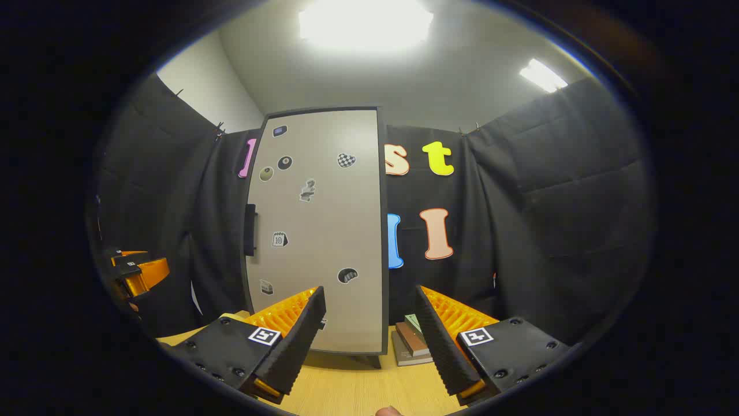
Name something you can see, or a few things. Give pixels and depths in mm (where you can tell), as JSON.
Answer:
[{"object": "shut cabinet door", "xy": [317, 231], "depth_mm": 414}, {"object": "wooden table", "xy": [346, 387]}]

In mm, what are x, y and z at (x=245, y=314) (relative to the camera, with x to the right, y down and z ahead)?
(-710, 654, 708)

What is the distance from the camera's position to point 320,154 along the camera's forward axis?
1.468 ft

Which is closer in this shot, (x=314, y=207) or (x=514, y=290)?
(x=314, y=207)

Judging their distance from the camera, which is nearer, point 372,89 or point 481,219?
point 481,219

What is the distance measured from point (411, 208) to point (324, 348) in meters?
0.831

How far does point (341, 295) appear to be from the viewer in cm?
39.0

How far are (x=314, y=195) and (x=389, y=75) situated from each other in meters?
2.119

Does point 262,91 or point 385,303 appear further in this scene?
point 262,91

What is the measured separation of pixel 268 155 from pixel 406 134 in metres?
0.880

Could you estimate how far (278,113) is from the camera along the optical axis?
47.6cm

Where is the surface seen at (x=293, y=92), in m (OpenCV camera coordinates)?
(-1.038, -1.812, 1.798)

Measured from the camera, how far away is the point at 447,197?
97.4 centimetres

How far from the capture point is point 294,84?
5.434 ft

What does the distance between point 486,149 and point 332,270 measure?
1.040m

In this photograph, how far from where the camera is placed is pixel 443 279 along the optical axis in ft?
2.992

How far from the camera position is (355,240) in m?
0.410

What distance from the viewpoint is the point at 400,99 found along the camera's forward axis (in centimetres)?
194.4
